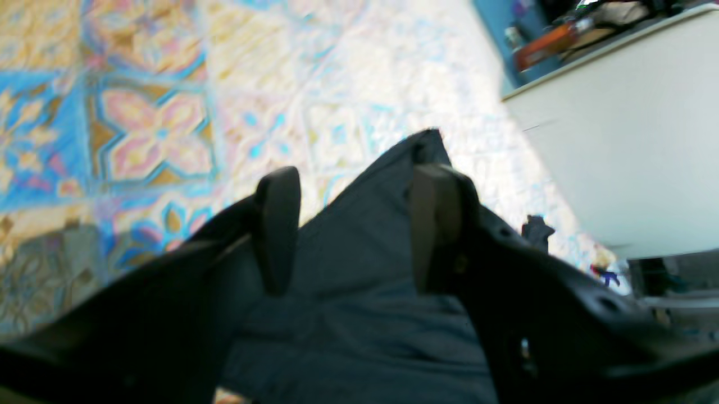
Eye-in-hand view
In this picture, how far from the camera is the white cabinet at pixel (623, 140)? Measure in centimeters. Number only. 71.8
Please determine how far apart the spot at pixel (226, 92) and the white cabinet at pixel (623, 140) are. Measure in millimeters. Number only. 863
